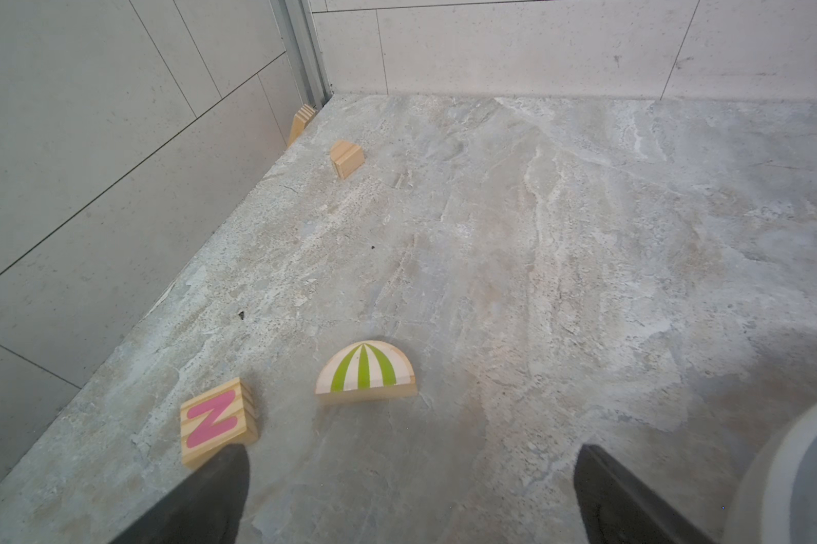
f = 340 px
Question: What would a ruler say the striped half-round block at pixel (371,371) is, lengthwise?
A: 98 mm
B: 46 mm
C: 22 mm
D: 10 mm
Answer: B

